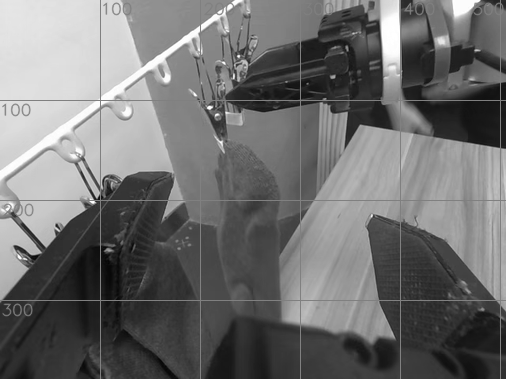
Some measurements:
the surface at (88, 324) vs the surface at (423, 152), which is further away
The surface at (423, 152).
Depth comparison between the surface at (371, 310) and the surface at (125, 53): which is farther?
The surface at (125, 53).
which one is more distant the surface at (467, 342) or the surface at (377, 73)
The surface at (377, 73).
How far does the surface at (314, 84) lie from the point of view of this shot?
About 19.1 centimetres.
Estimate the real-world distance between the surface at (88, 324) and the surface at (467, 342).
About 7.9 centimetres.
